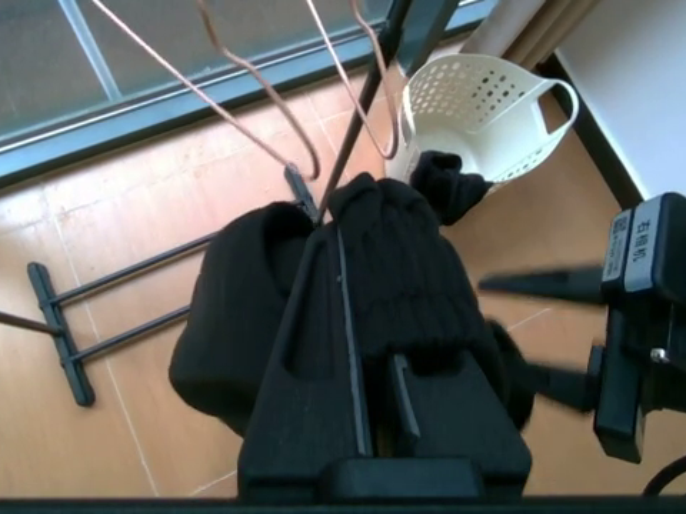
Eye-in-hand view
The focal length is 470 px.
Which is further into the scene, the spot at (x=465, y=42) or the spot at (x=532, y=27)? The spot at (x=465, y=42).
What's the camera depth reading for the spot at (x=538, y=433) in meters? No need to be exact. 1.3 m.
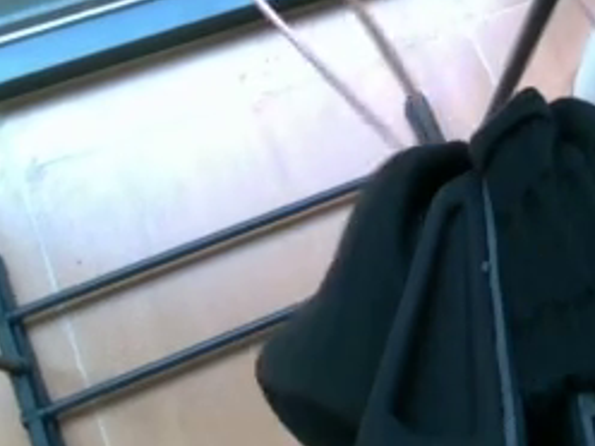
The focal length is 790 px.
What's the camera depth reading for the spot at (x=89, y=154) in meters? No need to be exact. 1.4 m.
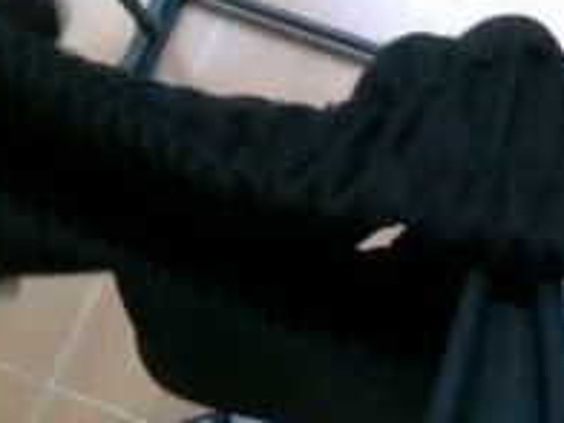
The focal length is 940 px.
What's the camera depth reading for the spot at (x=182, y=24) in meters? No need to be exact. 1.4 m.
